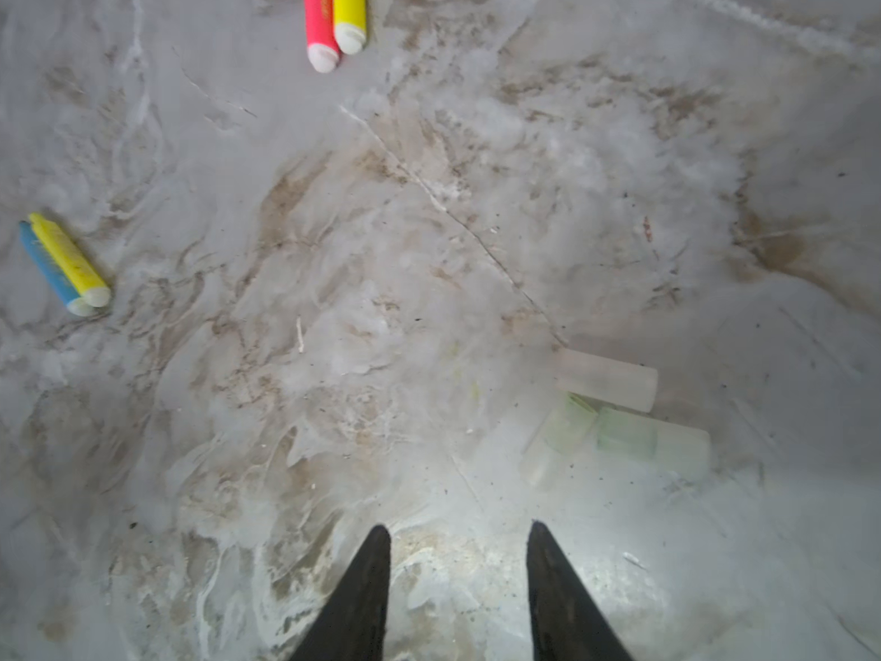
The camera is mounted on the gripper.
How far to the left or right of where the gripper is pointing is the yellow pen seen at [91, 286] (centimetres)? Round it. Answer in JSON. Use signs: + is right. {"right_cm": -26}
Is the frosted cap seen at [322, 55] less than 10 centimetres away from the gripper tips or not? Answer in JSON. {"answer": false}
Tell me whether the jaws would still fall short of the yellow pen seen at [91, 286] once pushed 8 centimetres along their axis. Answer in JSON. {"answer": true}
